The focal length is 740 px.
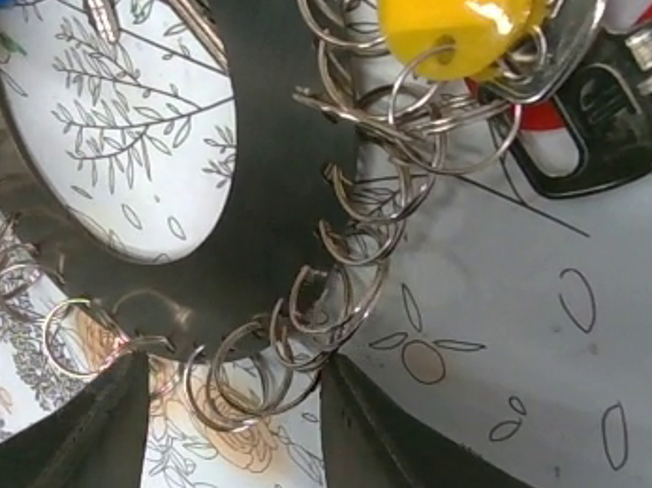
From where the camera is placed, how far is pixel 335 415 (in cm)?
12.3

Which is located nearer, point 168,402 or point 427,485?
point 427,485

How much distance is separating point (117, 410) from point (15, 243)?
12.3 cm

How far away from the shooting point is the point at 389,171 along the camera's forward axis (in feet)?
0.42

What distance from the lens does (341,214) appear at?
13.6 cm

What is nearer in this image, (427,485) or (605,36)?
(427,485)

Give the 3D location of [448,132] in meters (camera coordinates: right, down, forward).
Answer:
(0.019, -0.018, 0.121)

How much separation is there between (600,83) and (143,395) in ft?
0.30

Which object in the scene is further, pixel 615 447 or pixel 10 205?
pixel 10 205

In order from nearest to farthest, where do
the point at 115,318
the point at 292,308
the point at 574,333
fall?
the point at 574,333 → the point at 292,308 → the point at 115,318

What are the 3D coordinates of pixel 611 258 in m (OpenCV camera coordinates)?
(0.042, 0.002, 0.114)

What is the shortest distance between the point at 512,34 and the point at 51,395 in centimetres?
19.9

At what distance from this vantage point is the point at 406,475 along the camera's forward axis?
3.34 inches

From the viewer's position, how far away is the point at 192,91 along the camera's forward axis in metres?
0.15

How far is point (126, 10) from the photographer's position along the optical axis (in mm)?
152

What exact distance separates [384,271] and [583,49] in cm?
5.2

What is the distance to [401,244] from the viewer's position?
135mm

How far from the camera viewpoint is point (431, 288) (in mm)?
135

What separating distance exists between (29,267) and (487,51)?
0.16 metres

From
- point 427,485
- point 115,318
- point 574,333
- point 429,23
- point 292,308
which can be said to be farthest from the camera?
point 115,318

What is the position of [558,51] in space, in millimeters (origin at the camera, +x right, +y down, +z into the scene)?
(31, -26, 104)

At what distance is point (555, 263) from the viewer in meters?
0.12

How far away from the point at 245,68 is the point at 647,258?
7.4 centimetres
